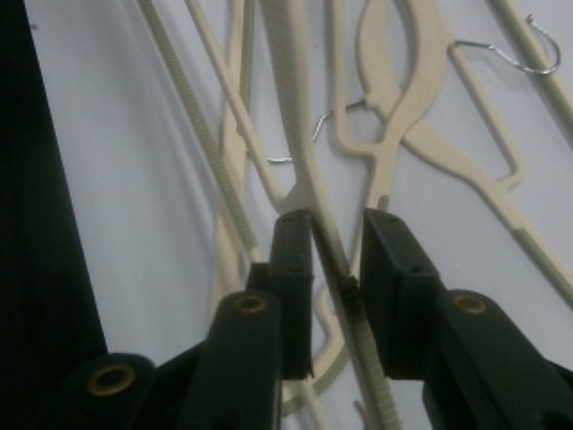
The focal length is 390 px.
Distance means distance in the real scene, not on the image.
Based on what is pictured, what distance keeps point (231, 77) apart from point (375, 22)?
0.317ft

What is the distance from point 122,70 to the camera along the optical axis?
0.672 feet

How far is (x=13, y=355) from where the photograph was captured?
17.1 centimetres

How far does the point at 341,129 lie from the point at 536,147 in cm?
12.6

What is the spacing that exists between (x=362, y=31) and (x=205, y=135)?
0.378ft

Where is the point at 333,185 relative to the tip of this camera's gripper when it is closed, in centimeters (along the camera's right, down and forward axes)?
(1.3, -2.2, 9.6)

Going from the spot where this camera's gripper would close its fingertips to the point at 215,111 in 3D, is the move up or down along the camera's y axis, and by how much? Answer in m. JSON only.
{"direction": "up", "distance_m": 0.061}

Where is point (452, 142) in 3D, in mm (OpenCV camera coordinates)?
(98, -43, 225)

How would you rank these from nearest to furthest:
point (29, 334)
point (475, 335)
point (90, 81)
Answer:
point (475, 335) → point (29, 334) → point (90, 81)

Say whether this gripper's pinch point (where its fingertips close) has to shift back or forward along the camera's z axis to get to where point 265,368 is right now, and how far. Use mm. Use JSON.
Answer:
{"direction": "back", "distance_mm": 59}

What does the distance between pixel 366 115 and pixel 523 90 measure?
0.364 ft

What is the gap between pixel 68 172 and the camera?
7.45 inches

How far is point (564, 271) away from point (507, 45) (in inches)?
5.81

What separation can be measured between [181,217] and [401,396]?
5.46 inches

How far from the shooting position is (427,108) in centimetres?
22.7

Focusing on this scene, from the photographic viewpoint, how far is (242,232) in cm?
19.4

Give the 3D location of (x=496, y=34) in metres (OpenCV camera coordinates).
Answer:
(0.138, -0.118, 0.249)

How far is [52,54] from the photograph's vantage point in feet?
0.661

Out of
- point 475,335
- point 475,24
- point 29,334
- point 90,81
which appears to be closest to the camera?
point 475,335

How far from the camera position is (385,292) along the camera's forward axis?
0.074 metres

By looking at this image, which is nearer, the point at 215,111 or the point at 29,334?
the point at 29,334

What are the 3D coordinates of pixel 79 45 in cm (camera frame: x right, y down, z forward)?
(-10.7, -8.8, 20.5)

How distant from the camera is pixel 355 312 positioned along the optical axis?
0.092 metres

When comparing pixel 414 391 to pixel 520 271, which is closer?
pixel 414 391

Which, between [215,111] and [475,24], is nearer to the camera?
[215,111]

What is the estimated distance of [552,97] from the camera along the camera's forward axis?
0.799 feet

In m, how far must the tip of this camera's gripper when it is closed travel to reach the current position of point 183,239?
0.100
